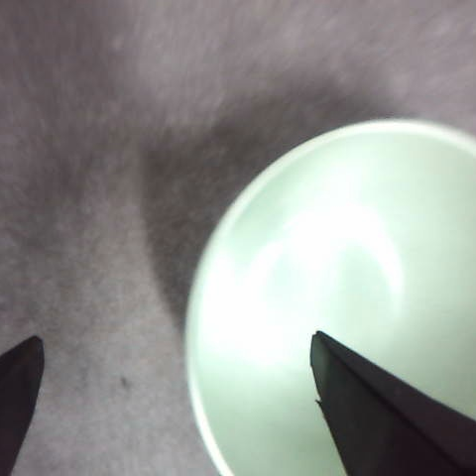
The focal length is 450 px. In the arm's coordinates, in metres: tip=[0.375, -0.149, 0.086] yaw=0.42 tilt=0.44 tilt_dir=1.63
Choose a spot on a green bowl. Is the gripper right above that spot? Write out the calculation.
Green bowl: at (355, 242)
Where the gripper would land: (156, 318)
Error right in the image ≈ 0.081 m
Error up in the image ≈ 0.030 m
Image right, in the arm's axes = (cos(yaw), sin(yaw)) = (cos(0.42), sin(0.42)) = (0.913, 0.408)
Image up, in the arm's axes = (-sin(yaw), cos(yaw)) = (-0.408, 0.913)
Move = error right * image right + error up * image up = 0.081 * (0.913, 0.408) + 0.030 * (-0.408, 0.913) = (0.062, 0.060) m
Target = tip + move = (0.375, -0.149) + (0.062, 0.060) = (0.437, -0.089) m
Distance to move = sqrt(0.062^2 + 0.060^2) = 0.086 m
Lined up (within 0.02 m)? 0.086 >= 0.02, so no
